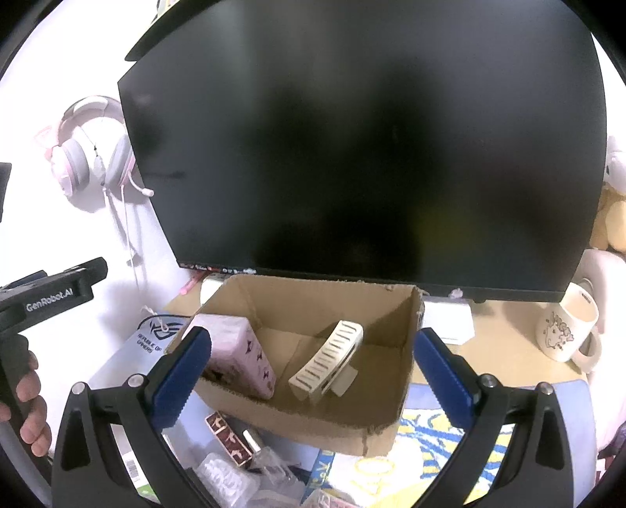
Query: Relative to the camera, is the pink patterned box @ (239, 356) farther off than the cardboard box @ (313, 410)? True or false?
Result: False
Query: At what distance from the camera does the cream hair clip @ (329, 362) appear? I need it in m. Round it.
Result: About 0.24 m
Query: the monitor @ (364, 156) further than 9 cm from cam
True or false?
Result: True
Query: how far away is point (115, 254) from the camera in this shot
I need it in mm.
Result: About 367 mm
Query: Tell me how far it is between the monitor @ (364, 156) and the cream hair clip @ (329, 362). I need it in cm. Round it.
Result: About 20 cm
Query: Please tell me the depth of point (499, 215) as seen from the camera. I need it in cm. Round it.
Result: About 17 cm
